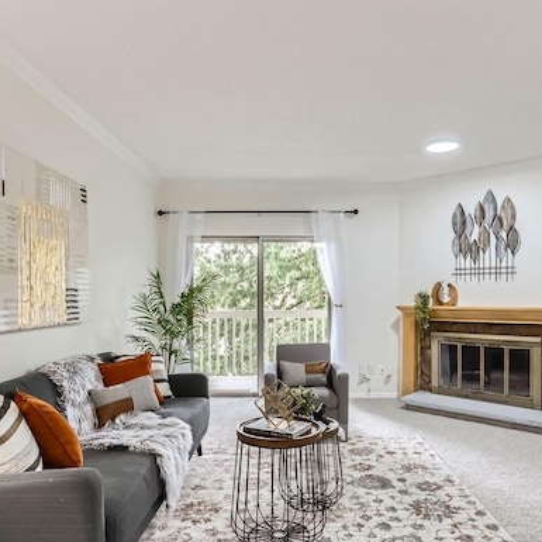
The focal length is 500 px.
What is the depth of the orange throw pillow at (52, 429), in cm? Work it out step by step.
Opposite edges: (24, 391), (60, 468)
Physical span ≈ 35.1 cm
Span in pixels = √((60 − 24)² + (468 − 391)²) = 85 px
Depth = focal length × physical span / span in pixels = 500 × 35.1 / 85 = 206.5 cm
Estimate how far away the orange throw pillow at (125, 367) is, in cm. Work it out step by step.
Opposite edges: (100, 375), (151, 364)
Physical span ≈ 34.1 cm
Span in pixels = √((151 − 100)² + (375 − 364)²) = 52 px
Depth = focal length × physical span / span in pixels = 500 × 34.1 / 52 = 327.9 cm
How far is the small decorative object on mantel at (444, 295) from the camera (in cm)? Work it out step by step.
Opposite edges: (430, 294), (458, 294)
Physical span ≈ 29.7 cm
Span in pixels = 458 − 430 = 28 px
Depth = focal length × physical span / span in pixels = 500 × 29.7 / 28 = 530.4 cm
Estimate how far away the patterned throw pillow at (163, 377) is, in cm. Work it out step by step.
Opposite edges: (155, 355), (165, 398)
Physical span ≈ 32.0 cm
Span in pixels = √((165 − 155)² + (398 − 355)²) = 44 px
Depth = focal length × physical span / span in pixels = 500 × 32.0 / 44 = 363.6 cm
